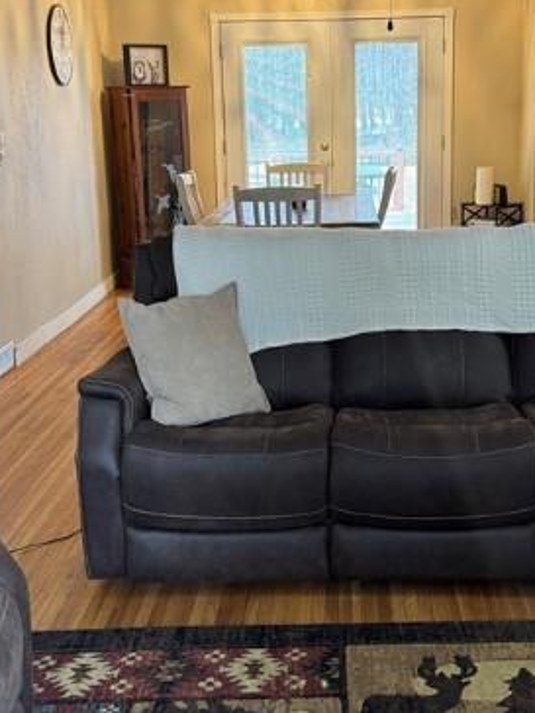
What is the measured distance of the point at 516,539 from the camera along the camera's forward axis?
2887 millimetres

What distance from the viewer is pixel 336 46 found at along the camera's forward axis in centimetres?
775

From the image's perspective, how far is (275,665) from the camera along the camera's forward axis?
8.66ft

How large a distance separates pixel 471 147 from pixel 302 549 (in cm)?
561

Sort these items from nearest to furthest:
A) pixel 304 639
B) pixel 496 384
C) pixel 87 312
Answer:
pixel 304 639, pixel 496 384, pixel 87 312

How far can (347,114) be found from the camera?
787 centimetres

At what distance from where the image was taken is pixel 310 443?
293cm

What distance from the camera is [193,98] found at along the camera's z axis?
7961 millimetres

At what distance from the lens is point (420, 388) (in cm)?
335

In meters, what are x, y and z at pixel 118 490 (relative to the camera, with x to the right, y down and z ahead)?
(-0.44, 0.40, 2.98)

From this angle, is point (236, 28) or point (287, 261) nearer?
point (287, 261)

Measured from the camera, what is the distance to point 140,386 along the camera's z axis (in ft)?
10.2

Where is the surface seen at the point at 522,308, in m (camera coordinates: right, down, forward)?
(0.88, -0.17, 3.35)

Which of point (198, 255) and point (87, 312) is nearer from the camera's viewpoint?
point (198, 255)

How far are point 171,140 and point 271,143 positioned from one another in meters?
0.85

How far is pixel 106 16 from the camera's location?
7.78 metres

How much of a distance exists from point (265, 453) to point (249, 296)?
707 mm

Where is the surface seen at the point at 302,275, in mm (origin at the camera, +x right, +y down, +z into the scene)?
(125, -284, 3426)

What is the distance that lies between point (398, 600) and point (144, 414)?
3.15 ft

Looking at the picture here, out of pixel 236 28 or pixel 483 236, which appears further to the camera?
pixel 236 28

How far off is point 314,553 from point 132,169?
5111mm

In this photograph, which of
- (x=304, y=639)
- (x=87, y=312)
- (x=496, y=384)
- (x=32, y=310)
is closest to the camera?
(x=304, y=639)

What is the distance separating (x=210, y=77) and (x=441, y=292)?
198 inches
